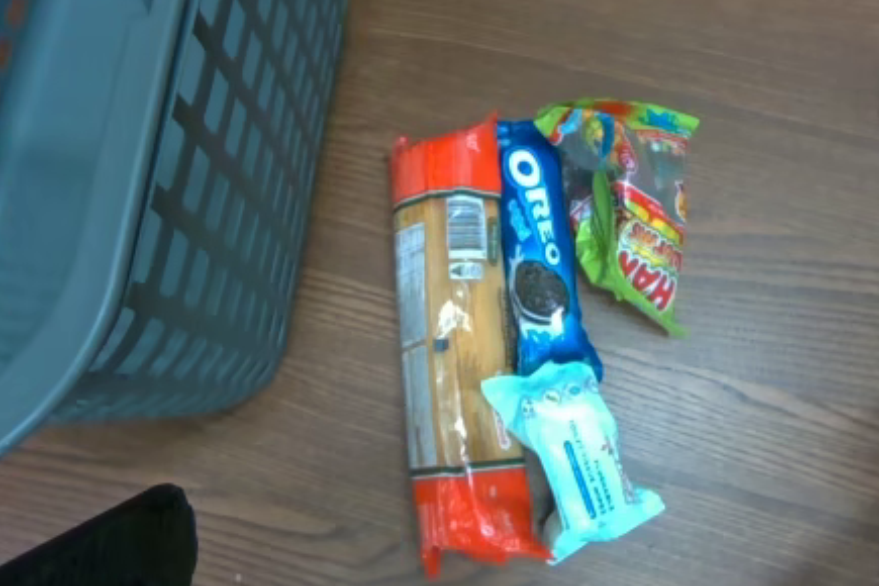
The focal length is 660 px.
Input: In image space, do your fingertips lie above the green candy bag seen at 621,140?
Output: nope
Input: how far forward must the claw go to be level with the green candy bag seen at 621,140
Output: roughly 357 mm
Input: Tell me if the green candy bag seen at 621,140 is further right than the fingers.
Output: yep
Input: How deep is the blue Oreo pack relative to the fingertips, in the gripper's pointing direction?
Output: roughly 347 mm
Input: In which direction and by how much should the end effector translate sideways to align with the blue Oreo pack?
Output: 3 mm to the right
